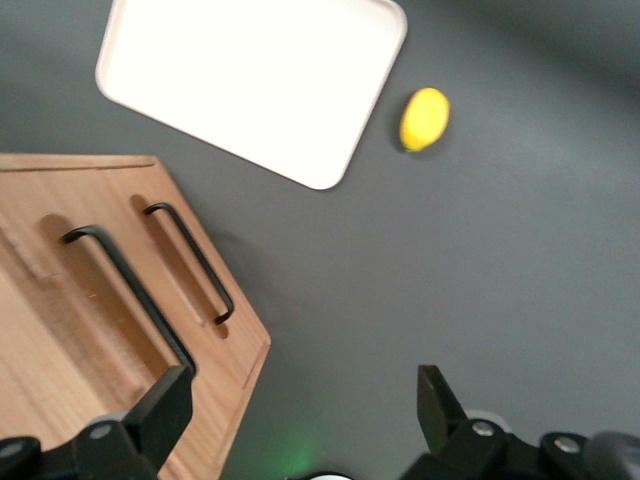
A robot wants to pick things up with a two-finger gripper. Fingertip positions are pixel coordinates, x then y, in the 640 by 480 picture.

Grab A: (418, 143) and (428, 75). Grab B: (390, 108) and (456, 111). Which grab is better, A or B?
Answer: B

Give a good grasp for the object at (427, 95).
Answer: [[396, 114], [446, 130]]

